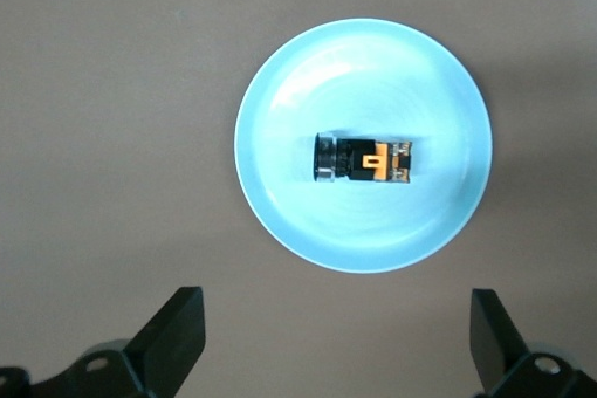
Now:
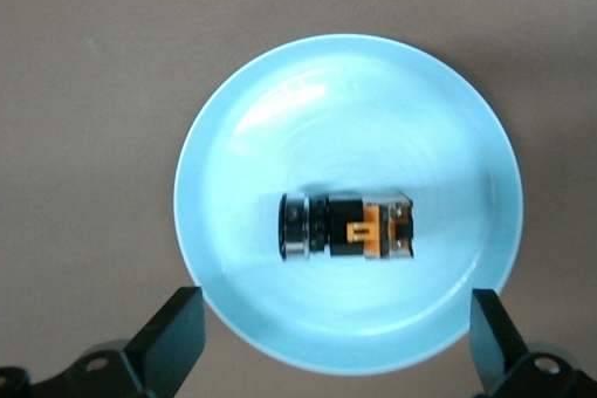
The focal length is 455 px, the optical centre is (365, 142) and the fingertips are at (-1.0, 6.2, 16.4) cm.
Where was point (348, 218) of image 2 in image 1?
[364, 152]
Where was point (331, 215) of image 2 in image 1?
[352, 149]
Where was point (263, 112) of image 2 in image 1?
[304, 75]
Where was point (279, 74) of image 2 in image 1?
[317, 46]
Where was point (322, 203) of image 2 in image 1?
[345, 141]
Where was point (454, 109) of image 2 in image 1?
[446, 82]
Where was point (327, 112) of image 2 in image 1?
[351, 77]
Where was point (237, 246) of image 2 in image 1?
[279, 174]
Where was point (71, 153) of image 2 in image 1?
[155, 99]
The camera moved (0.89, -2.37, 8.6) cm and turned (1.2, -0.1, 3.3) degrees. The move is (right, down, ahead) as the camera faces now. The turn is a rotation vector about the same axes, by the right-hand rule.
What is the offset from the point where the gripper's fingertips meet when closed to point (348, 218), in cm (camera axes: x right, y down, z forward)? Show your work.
Match in image 1: (364, 152)
Lens distortion: small
With the camera's turn undone = (364, 152) rotated by (-1.2, 0.1, -3.3) degrees = (366, 162)
Shift in y = 162 - 218 = -56 px
Pixels from centre = 162 - 142 = 20 px
Depth = (focal length * move down - pixels from centre * move ahead) / shift = (455 * (-2.37) - 20 * 8.6) / (-56) = (-1078.35 - 172) / (-56) = -1250.35 / (-56) = 22.3 cm
Right of the camera = (x - centre x) * depth / focal length = (348 - 365) * 22.3 / 455 = -0.8 cm
Down from the camera = (y - centre y) * depth / focal length = (218 - 142) * 22.3 / 455 = 3.7 cm
From the fingertips = (right, down, depth) - fingertips = (-0.8, 3.7, 22.3) - (-1.0, 6.2, 16.4) = (0.2, -2.5, 5.9) cm
Would closing now pinch that exact spot? no
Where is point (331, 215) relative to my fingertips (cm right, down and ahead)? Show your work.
Match in image 1: (352, 149)
Lens distortion: small
With the camera's turn undone = (352, 149) rotated by (-1.2, 0.1, -3.3) degrees = (353, 159)
Shift in y = 159 - 215 = -56 px
Pixels from centre = 159 - 142 = 17 px
Depth = (focal length * move down - pixels from centre * move ahead) / shift = (455 * (-2.37) - 17 * 8.6) / (-56) = (-1078.35 - 146.2) / (-56) = -1224.55 / (-56) = 21.9 cm
Right of the camera = (x - centre x) * depth / focal length = (331 - 365) * 21.9 / 455 = -1.6 cm
Down from the camera = (y - centre y) * depth / focal length = (215 - 142) * 21.9 / 455 = 3.5 cm
From the fingertips = (right, down, depth) - fingertips = (-1.6, 3.5, 21.9) - (-1.0, 6.2, 16.4) = (-0.6, -2.7, 5.5) cm
Would closing now pinch that exact spot? no
